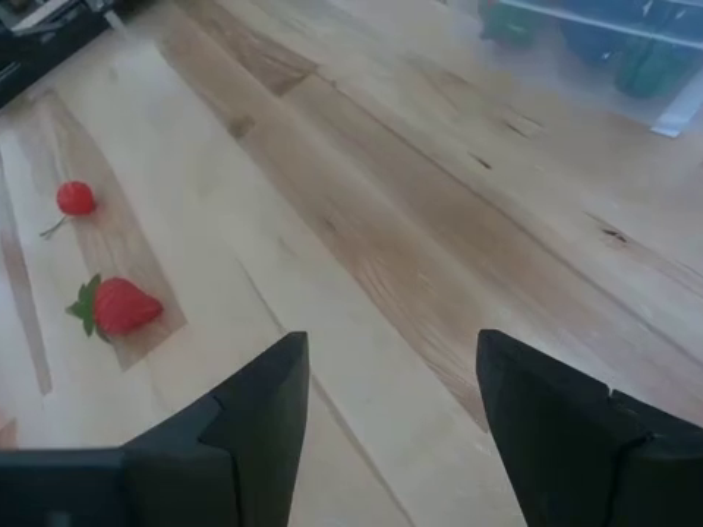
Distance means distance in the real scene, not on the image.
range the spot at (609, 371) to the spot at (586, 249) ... 5.6cm
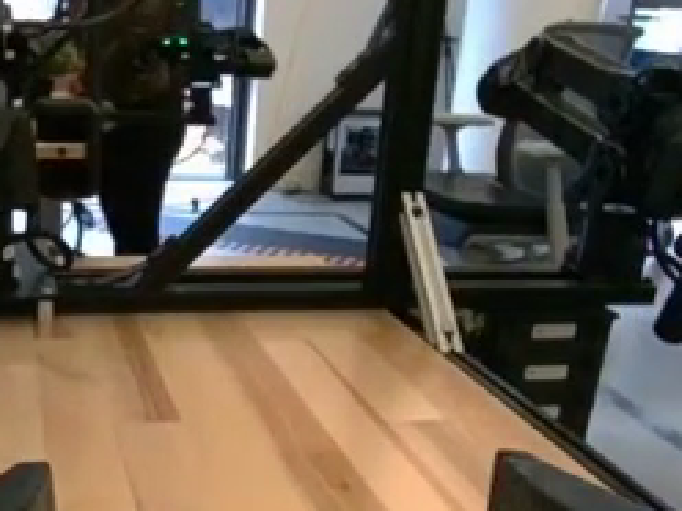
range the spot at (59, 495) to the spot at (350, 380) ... 26.0cm
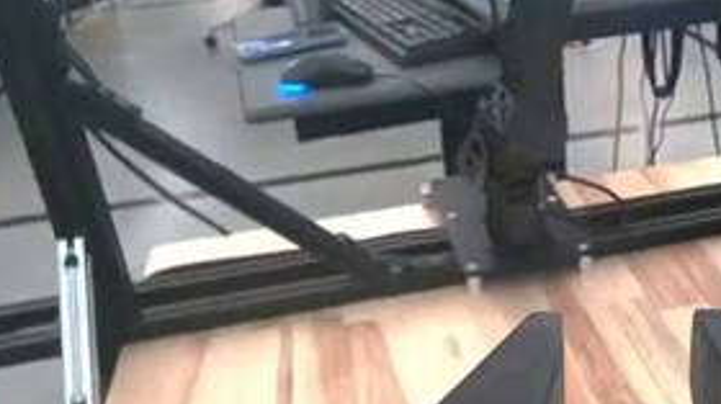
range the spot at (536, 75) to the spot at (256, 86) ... 59.8cm
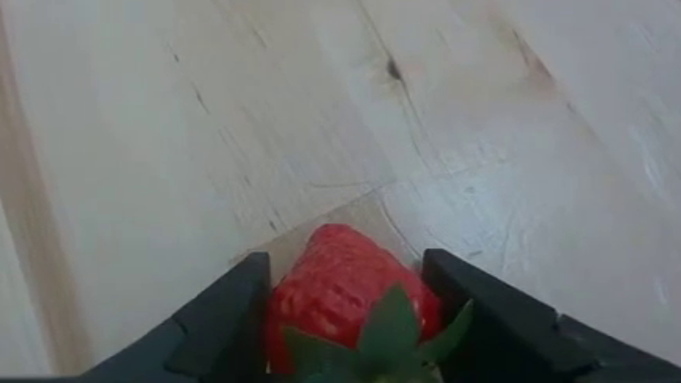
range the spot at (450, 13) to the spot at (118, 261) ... 10.3cm
